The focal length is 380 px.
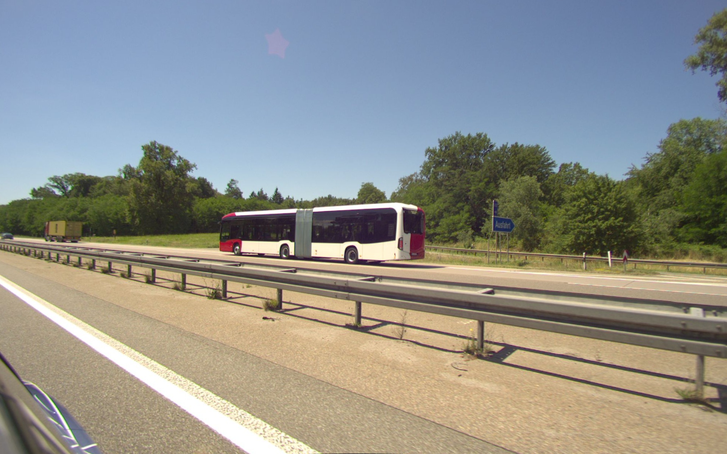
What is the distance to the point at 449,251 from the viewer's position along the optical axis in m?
19.4

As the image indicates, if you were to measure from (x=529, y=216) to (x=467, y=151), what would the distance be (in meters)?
37.3

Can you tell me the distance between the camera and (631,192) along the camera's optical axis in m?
34.6

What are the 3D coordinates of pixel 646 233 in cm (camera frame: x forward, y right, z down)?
(4004, 3055, 83)

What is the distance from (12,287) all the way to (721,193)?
59279mm

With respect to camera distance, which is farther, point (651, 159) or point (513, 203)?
point (651, 159)

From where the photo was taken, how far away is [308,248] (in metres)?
23.7

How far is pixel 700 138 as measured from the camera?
56903 millimetres

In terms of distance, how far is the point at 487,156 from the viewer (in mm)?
73676

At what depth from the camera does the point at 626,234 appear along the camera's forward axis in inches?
1318

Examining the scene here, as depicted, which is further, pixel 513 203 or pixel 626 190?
pixel 513 203

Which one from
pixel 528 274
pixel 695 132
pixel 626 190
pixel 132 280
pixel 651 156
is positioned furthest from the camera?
pixel 695 132

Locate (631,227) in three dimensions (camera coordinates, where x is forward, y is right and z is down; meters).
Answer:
(34.08, 24.64, 0.14)

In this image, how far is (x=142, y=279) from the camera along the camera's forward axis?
12.2 metres

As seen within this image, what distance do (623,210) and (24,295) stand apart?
41.0m

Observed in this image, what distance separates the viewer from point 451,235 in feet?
65.3

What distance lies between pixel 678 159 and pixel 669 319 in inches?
2441

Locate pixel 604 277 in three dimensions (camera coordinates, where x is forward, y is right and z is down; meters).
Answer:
(16.01, 10.46, 2.15)

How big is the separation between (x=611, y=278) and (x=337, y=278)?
1159 centimetres

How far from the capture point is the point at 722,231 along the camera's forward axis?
141 feet

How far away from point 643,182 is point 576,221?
24.9 m

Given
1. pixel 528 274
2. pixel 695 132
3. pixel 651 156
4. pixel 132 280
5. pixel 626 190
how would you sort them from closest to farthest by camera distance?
1. pixel 132 280
2. pixel 528 274
3. pixel 626 190
4. pixel 651 156
5. pixel 695 132

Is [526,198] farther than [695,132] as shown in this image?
No
